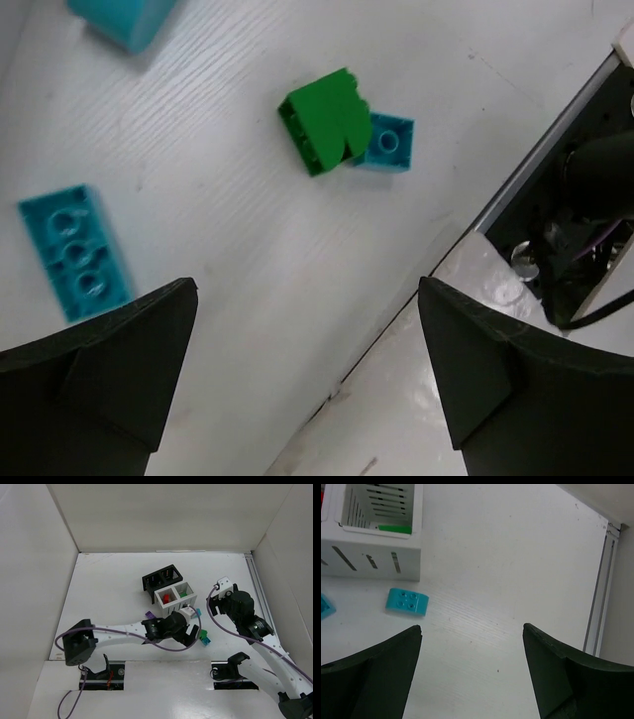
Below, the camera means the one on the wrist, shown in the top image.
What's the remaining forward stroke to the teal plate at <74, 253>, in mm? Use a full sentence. Depth-wise, along the approach, the teal plate at <74, 253> lies in front of the fingers by 36 mm.
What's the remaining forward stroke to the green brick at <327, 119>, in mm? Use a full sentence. Depth-wise, along the approach, the green brick at <327, 119> lies in front of the fingers by 106 mm.
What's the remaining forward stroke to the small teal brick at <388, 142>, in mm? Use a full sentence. Depth-wise, along the approach, the small teal brick at <388, 142> lies in front of the fingers by 119 mm.
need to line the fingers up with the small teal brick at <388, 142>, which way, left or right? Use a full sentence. With respect to the fingers, the small teal brick at <388, 142> is located on the right.
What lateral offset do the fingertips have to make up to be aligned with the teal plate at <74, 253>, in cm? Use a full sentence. The TCP must translate sideways to align with the teal plate at <74, 253>, by 11.7 cm left.
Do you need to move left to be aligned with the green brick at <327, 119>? no
